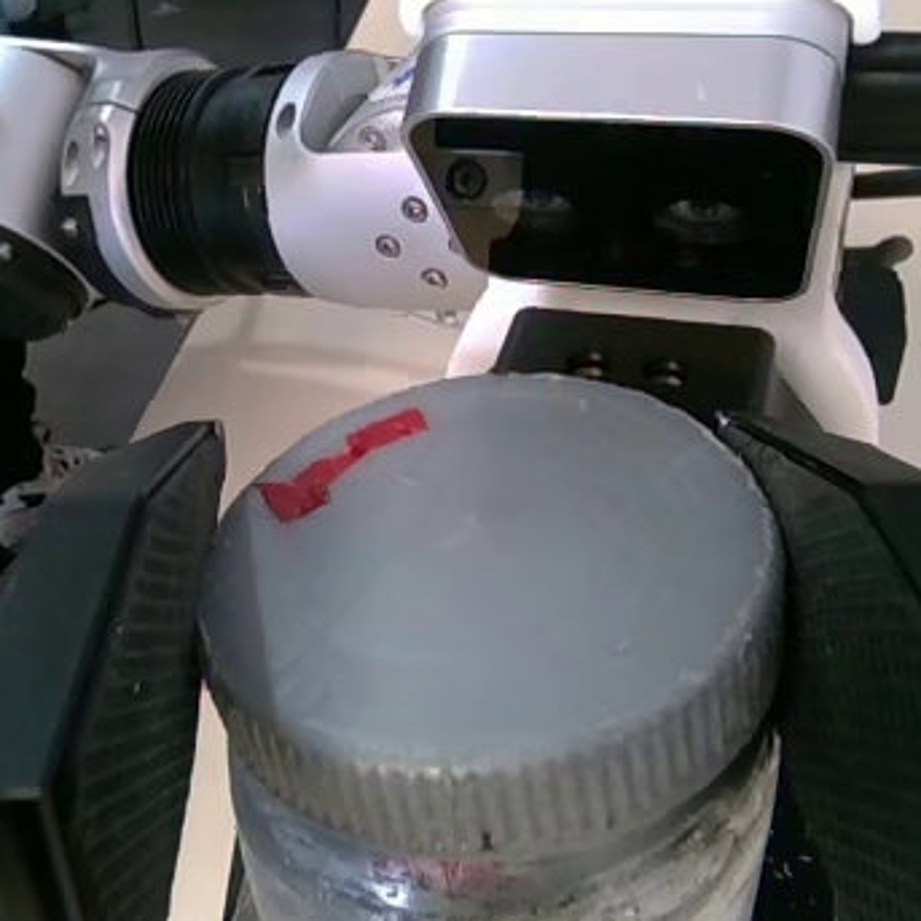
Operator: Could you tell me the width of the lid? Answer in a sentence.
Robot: My estimate is 45mm.
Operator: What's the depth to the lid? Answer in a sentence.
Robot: It's 79mm away.
